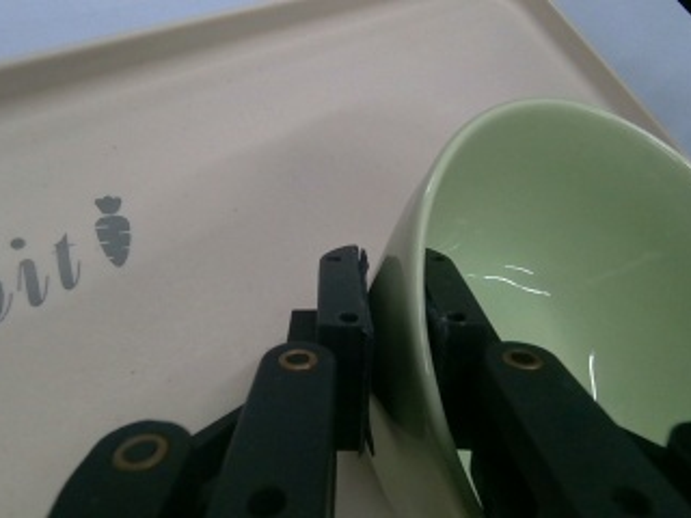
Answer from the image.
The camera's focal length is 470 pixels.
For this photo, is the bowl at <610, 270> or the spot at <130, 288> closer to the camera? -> the spot at <130, 288>
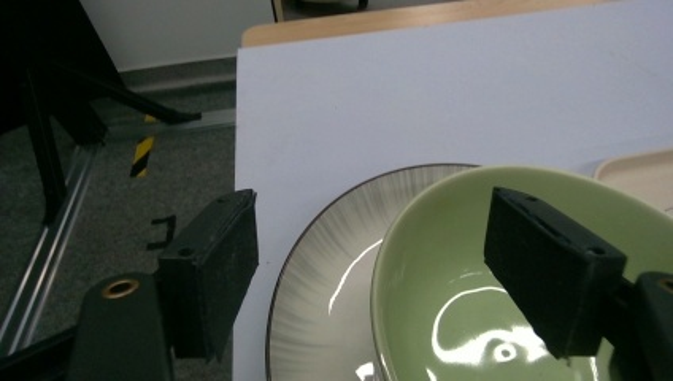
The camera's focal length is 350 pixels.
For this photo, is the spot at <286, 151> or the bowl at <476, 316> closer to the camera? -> the bowl at <476, 316>
